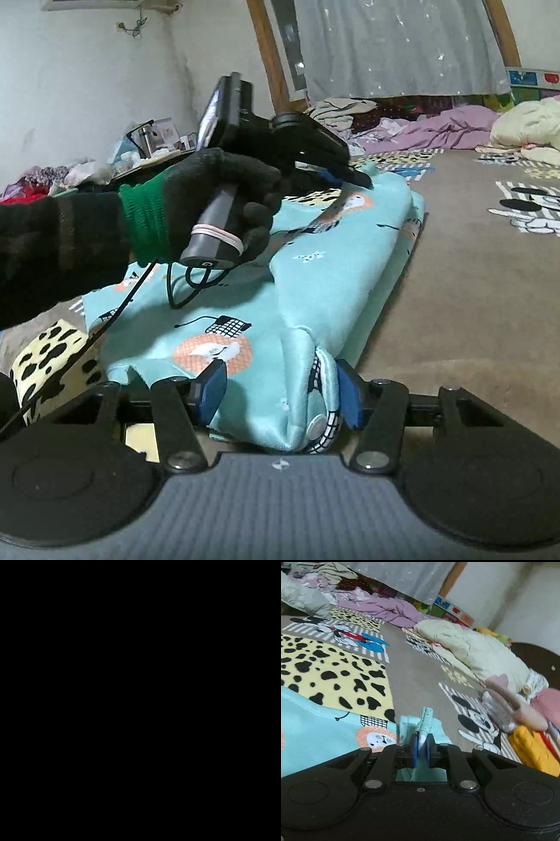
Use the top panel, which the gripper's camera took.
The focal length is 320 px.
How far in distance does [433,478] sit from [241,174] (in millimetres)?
240

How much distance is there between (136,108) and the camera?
1.794 m

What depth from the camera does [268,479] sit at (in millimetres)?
51

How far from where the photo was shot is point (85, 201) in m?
0.194

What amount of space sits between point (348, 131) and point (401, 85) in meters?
0.460

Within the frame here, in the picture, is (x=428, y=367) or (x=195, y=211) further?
(x=195, y=211)

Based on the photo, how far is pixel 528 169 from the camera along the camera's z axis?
22.09 inches

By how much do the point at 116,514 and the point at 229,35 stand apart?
2.489 m

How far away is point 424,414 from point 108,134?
7.044 ft

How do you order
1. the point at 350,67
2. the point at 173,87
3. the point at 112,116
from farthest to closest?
the point at 173,87, the point at 112,116, the point at 350,67

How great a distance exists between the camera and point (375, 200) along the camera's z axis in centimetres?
29.5

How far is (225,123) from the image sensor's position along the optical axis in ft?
0.769

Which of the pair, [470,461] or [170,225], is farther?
[170,225]

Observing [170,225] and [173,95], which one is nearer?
[170,225]

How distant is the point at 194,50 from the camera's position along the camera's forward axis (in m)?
1.935

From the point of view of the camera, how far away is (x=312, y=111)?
1.532m

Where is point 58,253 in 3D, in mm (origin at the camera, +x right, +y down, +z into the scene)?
(-146, -19, 174)

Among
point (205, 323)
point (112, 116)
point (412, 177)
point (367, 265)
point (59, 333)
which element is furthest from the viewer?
point (112, 116)

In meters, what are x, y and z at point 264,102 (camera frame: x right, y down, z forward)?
(-0.098, -1.185, 1.904)

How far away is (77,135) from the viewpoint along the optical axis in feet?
4.853

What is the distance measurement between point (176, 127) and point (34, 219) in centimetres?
230.1

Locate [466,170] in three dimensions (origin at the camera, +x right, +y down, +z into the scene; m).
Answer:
(0.432, -0.258, 0.627)

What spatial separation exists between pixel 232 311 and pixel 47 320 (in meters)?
0.300
